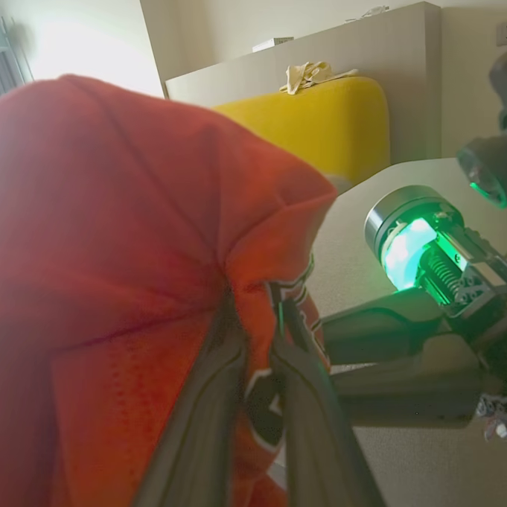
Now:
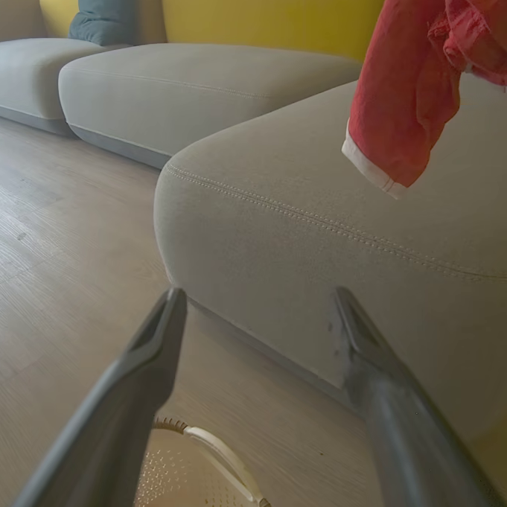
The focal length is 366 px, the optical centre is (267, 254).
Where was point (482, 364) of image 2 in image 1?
[490, 469]
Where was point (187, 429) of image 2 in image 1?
out of view
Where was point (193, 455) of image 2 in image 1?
out of view
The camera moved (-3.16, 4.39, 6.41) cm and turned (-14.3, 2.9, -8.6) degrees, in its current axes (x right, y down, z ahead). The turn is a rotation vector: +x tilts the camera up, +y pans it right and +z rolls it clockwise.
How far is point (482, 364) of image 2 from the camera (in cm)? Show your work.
Same point in image 1: (490, 469)
Lens distortion: too large to triangulate
Depth by eye ≈ 35.4 cm
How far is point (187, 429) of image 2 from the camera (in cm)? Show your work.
Same point in image 1: out of view, so can't triangulate
Depth by eye ≈ 40.3 cm
